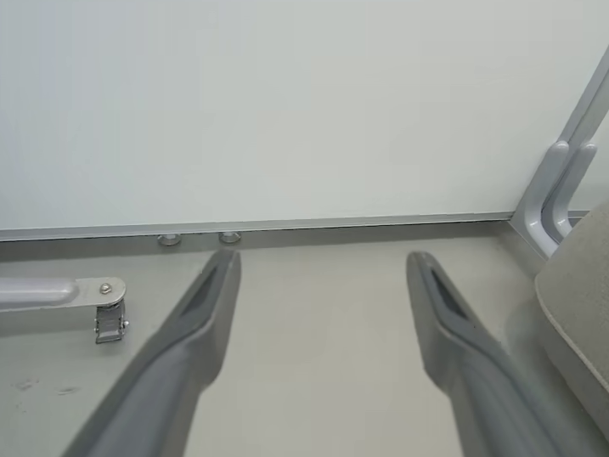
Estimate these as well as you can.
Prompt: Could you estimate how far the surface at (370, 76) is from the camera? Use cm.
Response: 56.0 cm

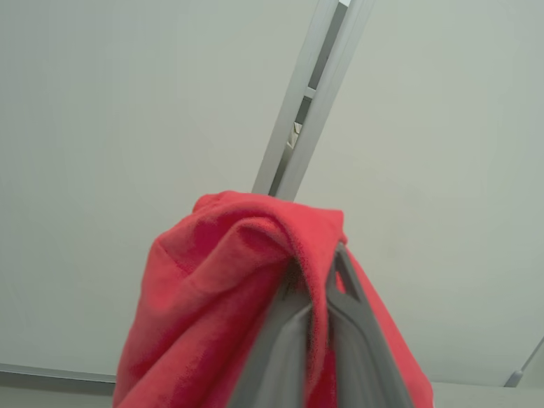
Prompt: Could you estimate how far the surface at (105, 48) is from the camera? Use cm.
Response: 54.5 cm

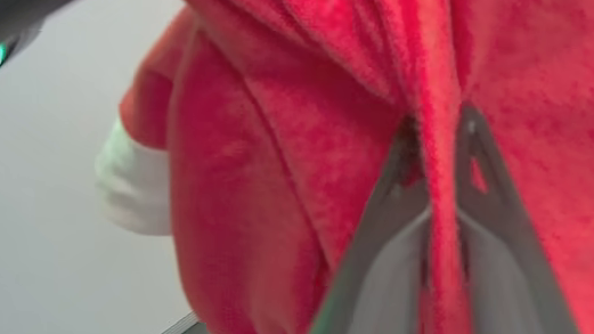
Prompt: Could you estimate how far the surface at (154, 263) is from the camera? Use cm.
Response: 61.3 cm

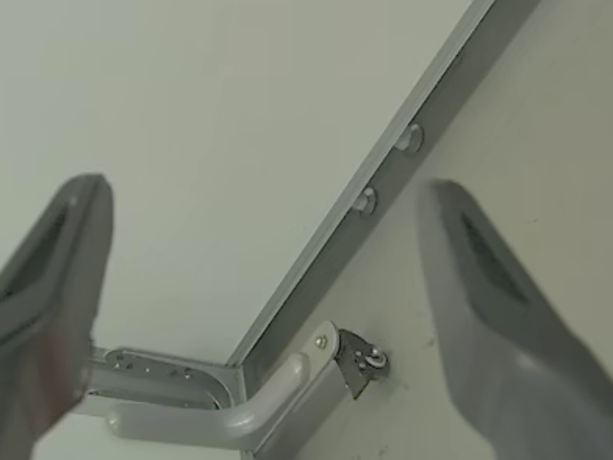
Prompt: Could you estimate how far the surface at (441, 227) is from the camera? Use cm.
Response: 10.1 cm

